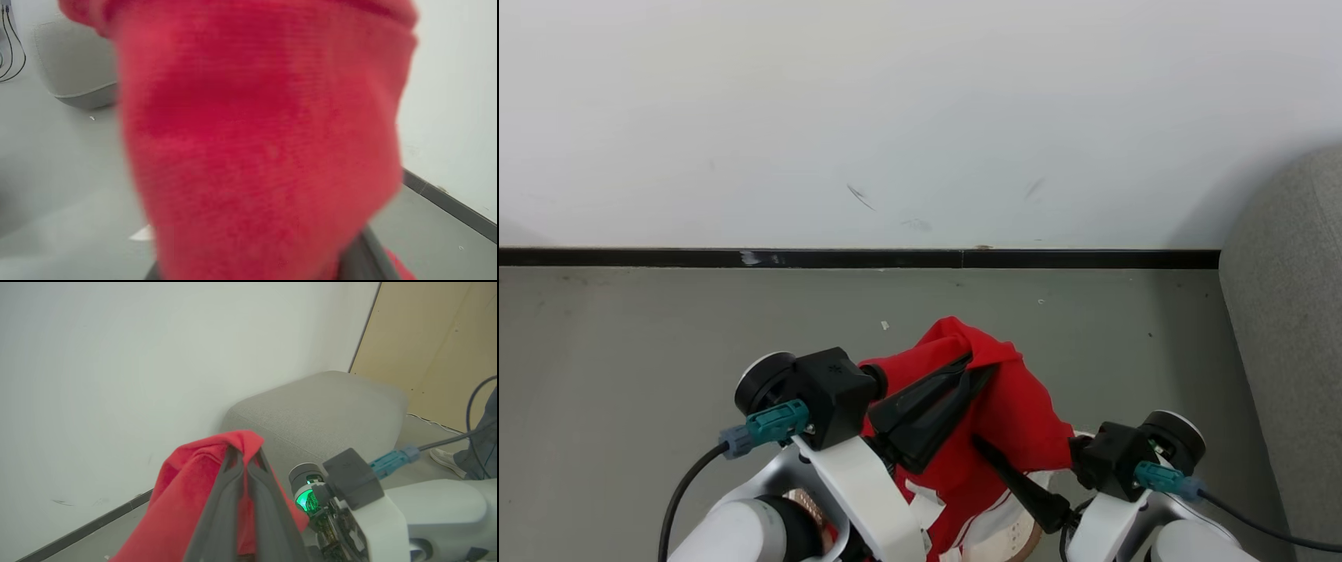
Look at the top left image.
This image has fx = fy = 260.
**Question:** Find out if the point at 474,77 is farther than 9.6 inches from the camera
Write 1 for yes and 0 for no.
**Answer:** 1

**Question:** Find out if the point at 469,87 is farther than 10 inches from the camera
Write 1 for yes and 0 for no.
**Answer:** 1

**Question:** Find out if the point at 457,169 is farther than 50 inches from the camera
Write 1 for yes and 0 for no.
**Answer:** 0

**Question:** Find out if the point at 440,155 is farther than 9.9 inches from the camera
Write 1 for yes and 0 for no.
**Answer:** 1

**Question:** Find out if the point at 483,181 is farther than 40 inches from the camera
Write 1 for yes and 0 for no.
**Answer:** 0

